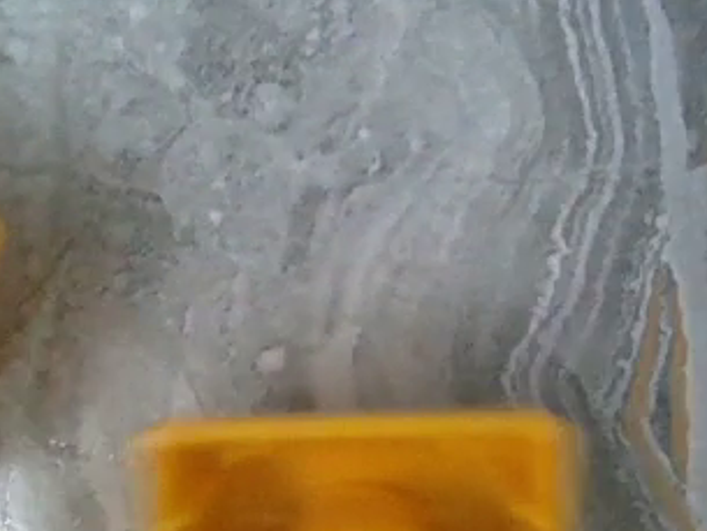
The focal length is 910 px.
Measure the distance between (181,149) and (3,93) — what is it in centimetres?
1.7

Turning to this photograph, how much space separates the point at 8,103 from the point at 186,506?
0.141ft

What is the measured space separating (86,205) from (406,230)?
3.1 centimetres

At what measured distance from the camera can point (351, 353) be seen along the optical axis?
89 mm

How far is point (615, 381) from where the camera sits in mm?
89

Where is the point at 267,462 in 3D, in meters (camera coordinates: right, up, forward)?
(-0.007, -0.016, 0.074)

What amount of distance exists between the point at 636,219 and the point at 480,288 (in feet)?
0.053

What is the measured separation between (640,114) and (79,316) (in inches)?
2.25

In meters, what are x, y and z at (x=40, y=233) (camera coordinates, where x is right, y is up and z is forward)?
(-0.030, 0.003, 0.088)

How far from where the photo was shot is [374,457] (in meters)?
0.074

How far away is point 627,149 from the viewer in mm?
88

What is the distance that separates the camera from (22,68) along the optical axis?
0.087m

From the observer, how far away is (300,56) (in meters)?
0.087

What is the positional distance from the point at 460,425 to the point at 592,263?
0.086 feet

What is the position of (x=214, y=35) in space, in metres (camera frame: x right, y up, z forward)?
(-0.013, 0.021, 0.087)

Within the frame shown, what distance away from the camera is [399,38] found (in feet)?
0.287

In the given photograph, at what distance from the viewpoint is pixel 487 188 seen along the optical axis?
3.47 inches

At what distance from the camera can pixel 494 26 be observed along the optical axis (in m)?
0.088
